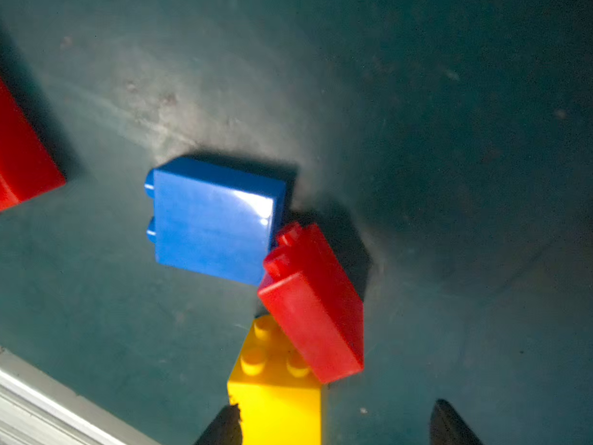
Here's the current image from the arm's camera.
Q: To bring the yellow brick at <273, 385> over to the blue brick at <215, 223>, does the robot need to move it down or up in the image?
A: up
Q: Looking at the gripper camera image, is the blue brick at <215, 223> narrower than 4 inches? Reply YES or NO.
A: YES.
